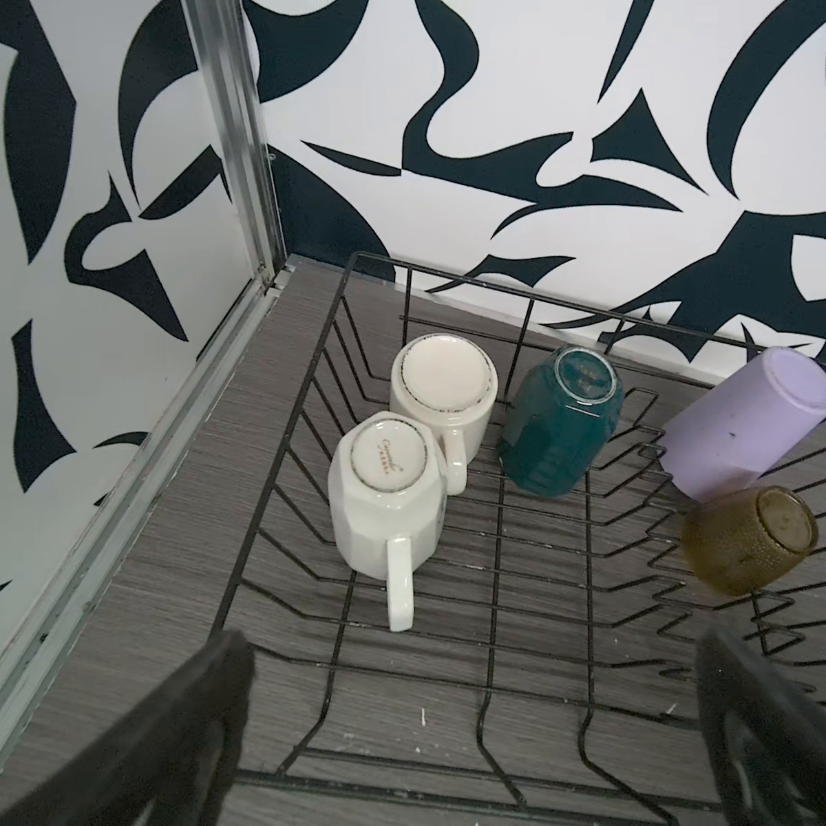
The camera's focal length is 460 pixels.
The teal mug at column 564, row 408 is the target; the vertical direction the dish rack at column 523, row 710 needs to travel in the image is up.
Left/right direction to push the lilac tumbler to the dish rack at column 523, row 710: left.
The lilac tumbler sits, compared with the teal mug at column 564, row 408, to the right in the photo.
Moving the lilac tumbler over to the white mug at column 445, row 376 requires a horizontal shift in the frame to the left.
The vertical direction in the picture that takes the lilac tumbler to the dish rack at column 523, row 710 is down.
